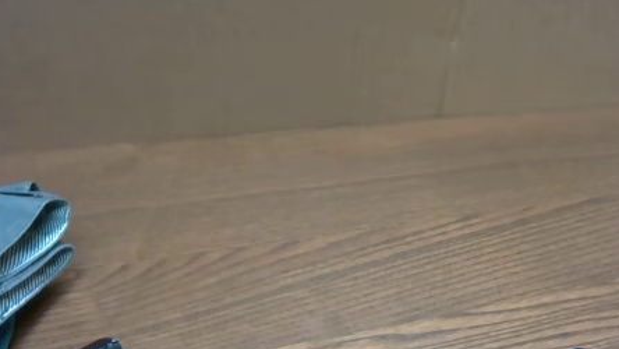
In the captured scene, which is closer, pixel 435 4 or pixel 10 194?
pixel 10 194

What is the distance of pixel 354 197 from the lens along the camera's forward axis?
1.573 feet

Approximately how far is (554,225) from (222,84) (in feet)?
1.362

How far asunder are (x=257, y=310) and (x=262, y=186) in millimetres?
186

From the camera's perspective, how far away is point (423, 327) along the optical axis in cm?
31.9

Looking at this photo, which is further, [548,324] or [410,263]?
[410,263]

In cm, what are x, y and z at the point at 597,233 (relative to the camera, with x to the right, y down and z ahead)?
(28.2, 5.7, 41.7)

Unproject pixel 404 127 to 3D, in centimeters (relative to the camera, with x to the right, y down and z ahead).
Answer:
(13.8, -6.6, 64.7)

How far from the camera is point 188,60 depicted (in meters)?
0.559

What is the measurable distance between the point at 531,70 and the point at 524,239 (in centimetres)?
37.0

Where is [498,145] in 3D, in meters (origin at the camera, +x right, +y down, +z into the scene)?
(0.255, -0.039, 0.596)

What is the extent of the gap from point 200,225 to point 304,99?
253 mm

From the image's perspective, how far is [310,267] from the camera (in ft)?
1.247

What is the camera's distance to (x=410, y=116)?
0.667 m

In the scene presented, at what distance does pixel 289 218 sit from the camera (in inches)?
17.52

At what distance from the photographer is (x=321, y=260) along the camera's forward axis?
0.387 metres

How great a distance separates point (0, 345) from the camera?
11.70 inches

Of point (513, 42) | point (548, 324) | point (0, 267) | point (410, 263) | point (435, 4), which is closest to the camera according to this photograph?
point (0, 267)

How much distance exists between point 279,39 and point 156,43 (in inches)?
5.57

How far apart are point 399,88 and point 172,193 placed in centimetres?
34.2

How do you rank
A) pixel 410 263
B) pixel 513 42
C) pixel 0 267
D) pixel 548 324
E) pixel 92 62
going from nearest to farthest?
pixel 0 267 < pixel 548 324 < pixel 410 263 < pixel 92 62 < pixel 513 42

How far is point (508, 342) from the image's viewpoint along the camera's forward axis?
30.4 centimetres
